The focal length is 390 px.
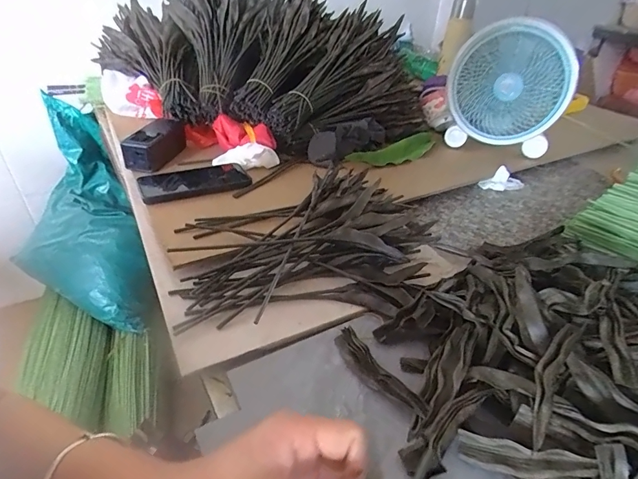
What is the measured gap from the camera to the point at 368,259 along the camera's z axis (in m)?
0.482

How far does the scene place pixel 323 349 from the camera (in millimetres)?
402

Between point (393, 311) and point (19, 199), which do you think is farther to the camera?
point (19, 199)

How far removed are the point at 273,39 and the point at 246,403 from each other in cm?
70.0

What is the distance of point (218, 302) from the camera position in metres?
0.438

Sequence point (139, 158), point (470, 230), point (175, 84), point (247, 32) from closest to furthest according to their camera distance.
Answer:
point (470, 230) < point (139, 158) < point (175, 84) < point (247, 32)

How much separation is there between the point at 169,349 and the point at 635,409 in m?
1.006

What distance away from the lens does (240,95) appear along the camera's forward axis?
705 millimetres

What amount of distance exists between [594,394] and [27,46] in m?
1.490

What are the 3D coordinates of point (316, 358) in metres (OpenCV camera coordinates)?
(-0.002, 0.120, 0.395)

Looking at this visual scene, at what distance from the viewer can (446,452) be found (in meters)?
0.317

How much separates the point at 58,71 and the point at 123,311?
0.723m

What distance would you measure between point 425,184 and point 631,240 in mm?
297

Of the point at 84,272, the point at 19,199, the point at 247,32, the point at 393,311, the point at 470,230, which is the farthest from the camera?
the point at 19,199

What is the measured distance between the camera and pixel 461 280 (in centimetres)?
48.2

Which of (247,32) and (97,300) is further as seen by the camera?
(97,300)

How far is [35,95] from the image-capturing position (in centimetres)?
113.4

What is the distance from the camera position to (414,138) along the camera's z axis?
0.750m

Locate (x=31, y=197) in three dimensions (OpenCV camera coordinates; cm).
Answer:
(-86.2, -12.5, 117.6)

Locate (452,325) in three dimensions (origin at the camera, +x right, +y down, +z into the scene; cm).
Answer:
(13.6, 8.7, 39.8)

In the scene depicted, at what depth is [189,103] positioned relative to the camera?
70.9 centimetres

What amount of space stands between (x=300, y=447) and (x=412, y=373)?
194 mm

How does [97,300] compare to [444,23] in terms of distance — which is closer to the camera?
[97,300]
